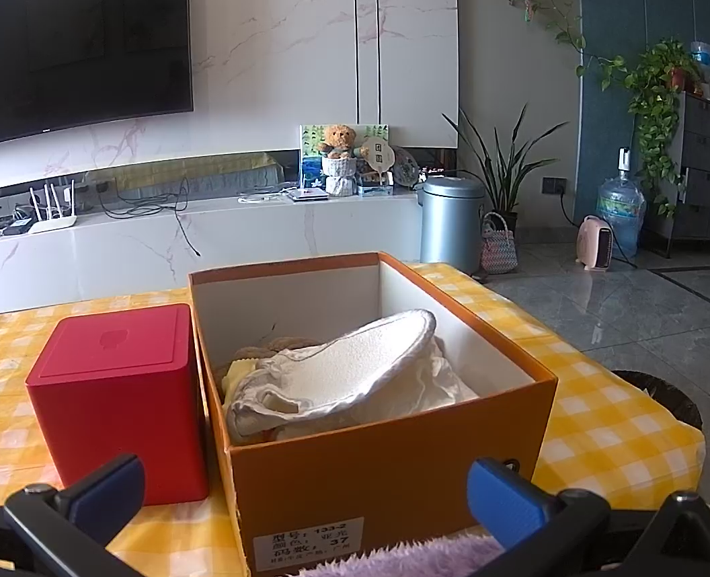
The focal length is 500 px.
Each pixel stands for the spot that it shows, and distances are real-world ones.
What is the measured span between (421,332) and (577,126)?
8.444 ft

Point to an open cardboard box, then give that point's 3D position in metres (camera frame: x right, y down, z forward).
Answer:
(384, 473), at (0.018, 0.105, 0.275)

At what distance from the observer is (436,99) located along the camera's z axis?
7.154 feet

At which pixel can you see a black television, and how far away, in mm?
(54, 49), 1563 mm

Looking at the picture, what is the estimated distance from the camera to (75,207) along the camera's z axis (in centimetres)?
187.6

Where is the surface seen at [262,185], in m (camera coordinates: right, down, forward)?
(-0.388, -0.443, 2.113)

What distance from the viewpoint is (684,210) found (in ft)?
7.926

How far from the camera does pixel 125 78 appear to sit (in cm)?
169.7

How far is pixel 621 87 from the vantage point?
2346 mm

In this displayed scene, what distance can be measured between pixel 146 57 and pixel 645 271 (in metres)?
2.446

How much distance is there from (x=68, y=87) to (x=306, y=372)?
1868mm

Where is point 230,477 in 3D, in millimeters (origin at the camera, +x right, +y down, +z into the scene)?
(-63, 96, 241)

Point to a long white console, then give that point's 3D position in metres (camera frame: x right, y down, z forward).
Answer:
[115,264], at (-0.907, -0.107, 1.776)

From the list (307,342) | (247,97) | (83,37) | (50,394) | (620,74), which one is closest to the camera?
(50,394)

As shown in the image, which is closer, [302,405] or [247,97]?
[302,405]

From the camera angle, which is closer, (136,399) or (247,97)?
(136,399)

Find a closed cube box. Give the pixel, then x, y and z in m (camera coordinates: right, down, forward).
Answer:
(118, 405), at (-0.156, 0.076, 0.302)

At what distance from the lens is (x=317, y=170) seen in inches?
83.11

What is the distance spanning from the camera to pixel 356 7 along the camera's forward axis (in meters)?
1.943

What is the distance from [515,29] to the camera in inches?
85.54

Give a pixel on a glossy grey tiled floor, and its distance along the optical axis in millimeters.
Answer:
(686, 318), 1727 millimeters

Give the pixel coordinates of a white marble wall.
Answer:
[290, 22]

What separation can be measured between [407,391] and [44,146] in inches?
81.92
